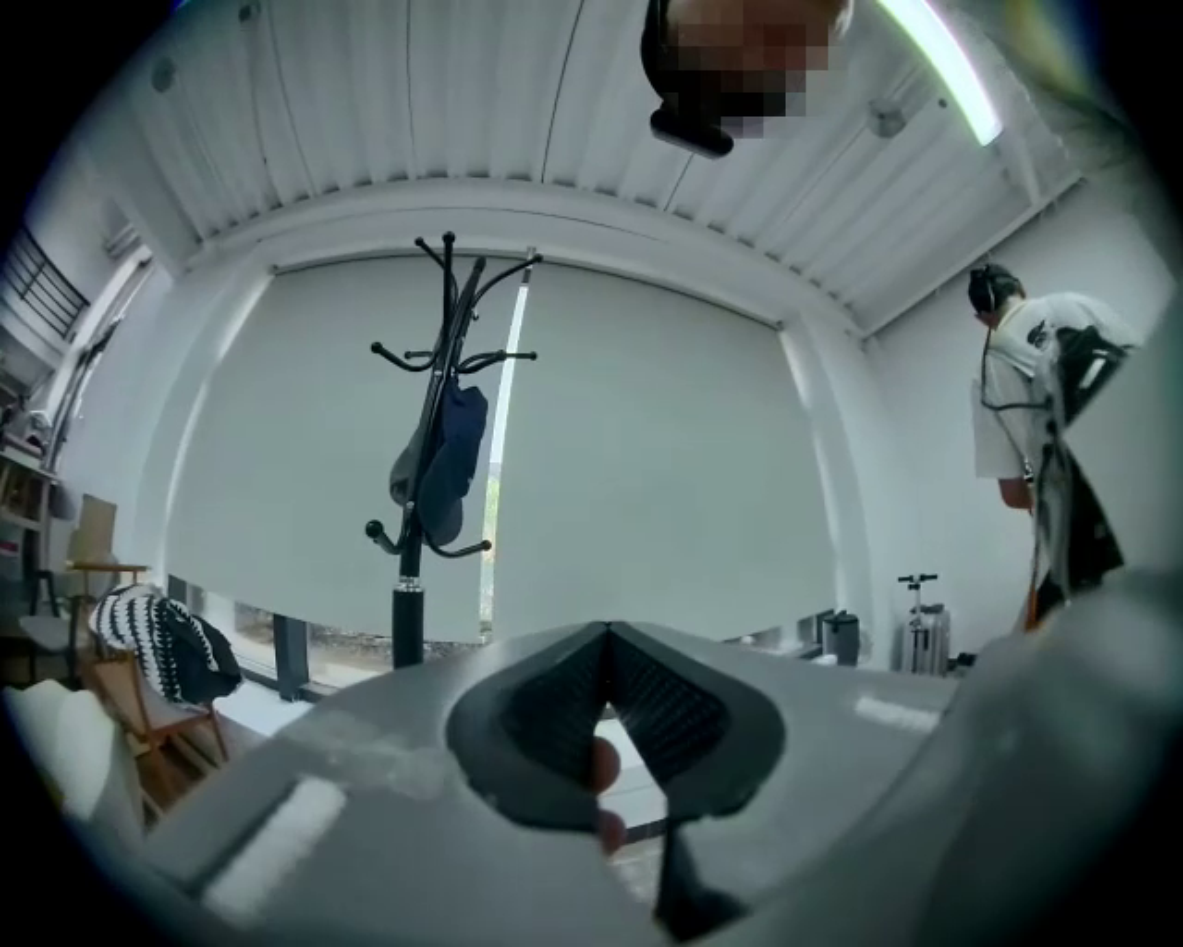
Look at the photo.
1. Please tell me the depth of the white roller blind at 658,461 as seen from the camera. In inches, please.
43.4 inches
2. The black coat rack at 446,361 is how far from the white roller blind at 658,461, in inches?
33.3 inches
